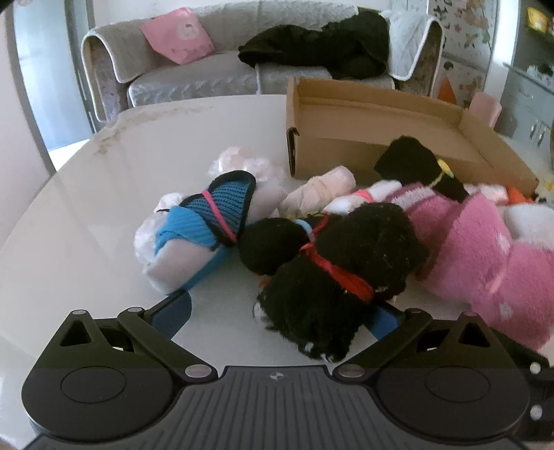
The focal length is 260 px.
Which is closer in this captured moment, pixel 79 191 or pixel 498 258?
pixel 498 258

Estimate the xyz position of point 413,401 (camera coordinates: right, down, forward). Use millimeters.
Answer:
(32, 39, 45)

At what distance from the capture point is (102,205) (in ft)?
0.76

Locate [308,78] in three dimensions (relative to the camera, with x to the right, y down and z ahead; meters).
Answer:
(0.049, -0.251, 0.361)

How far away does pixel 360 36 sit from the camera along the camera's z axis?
2.755 ft

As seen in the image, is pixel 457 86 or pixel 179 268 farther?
pixel 457 86

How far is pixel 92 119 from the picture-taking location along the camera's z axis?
146.4cm

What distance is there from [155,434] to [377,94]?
0.46 m

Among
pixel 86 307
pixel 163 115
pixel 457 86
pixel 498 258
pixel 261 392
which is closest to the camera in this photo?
pixel 261 392

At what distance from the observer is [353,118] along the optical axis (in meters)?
0.34

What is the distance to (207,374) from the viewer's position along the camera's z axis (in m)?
0.06

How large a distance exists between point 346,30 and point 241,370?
1287mm

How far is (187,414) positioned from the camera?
4.4cm

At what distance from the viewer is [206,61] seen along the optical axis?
40.46 inches

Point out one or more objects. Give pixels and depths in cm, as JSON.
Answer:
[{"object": "glossy white table", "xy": [87, 215], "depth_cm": 22.2}]

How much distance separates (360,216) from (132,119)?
0.47m

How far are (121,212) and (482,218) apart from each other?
0.29 metres

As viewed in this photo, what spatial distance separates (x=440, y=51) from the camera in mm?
730
